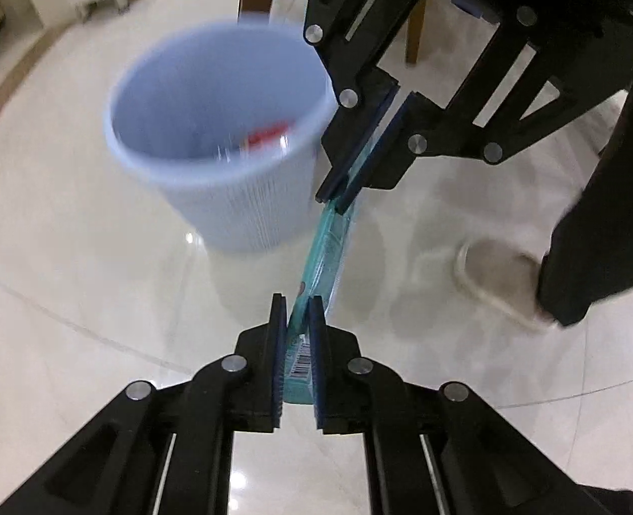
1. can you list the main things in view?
black grippers, teal packet, light blue bin, someone's foot, tiled floor
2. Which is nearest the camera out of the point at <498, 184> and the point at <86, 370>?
point at <86, 370>
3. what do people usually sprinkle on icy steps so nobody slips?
salt or sand
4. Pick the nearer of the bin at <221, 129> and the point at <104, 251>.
bin at <221, 129>
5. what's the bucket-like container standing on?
the shiny tiled floor
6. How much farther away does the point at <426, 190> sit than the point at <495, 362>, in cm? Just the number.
8.7
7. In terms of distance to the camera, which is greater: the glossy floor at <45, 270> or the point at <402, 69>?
point at <402, 69>
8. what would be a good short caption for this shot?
two black grippers holding a teal packet
